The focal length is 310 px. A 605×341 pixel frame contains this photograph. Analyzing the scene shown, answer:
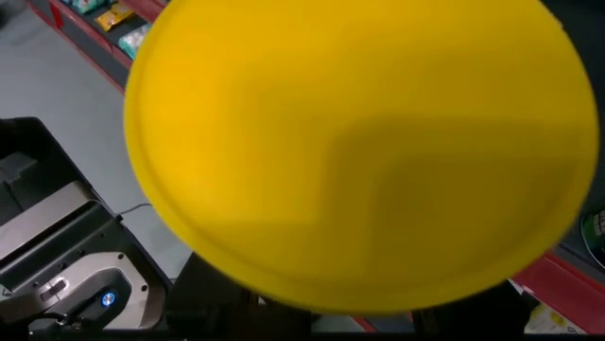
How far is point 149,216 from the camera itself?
1.33m

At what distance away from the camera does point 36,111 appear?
65.02 inches

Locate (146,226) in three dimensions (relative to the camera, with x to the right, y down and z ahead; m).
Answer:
(-0.652, 0.235, 1.310)

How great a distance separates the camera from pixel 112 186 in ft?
4.61

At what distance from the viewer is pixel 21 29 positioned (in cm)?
198.3

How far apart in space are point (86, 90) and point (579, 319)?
2.08 meters

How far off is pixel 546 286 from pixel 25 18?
288.7cm

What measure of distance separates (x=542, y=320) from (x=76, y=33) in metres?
2.31

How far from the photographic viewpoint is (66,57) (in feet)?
5.99

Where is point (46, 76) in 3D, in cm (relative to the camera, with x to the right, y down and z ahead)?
(-145.3, -54.5, 177.1)

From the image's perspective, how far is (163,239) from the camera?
4.178 feet

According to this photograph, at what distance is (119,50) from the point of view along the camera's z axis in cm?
105.4

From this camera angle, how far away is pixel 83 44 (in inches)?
68.51

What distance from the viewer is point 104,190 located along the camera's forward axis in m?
1.39

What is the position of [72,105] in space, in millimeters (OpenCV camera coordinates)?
(-1218, -351, 1650)
